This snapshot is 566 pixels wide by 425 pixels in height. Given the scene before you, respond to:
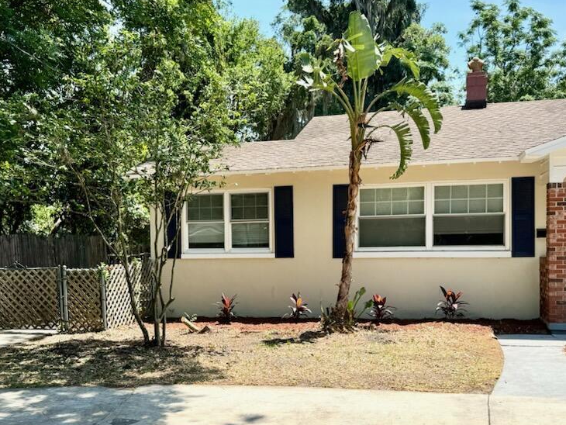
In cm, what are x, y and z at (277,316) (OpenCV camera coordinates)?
(-11, 216, 1293)

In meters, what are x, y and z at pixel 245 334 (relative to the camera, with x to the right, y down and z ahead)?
(-0.68, 2.19, 11.07)

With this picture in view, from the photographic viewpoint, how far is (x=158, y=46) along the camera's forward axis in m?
12.7

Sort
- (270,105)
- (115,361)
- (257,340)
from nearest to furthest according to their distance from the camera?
(115,361), (257,340), (270,105)

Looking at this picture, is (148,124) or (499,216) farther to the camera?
(499,216)

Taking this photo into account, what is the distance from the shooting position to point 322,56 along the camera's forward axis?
32101 mm

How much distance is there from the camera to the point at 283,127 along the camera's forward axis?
2822cm

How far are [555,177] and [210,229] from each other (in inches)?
263

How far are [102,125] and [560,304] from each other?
8060 millimetres

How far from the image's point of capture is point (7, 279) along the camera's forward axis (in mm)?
11887

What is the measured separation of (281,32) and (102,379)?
2731cm

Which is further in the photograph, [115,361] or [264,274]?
[264,274]

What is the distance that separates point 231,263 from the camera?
1321 centimetres

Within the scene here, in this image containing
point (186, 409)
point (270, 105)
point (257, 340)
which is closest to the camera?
point (186, 409)

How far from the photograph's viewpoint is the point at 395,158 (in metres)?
12.3

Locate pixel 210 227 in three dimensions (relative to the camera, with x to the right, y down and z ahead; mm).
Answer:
(-1592, 334, 13585)

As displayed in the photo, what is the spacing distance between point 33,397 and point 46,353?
8.88 feet

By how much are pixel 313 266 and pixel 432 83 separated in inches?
845

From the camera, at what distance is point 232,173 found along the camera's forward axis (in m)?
12.5

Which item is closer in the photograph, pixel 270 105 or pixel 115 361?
pixel 115 361

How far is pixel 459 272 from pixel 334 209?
2.66 metres

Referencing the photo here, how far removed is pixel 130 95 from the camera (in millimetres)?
9105

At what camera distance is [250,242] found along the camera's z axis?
526 inches
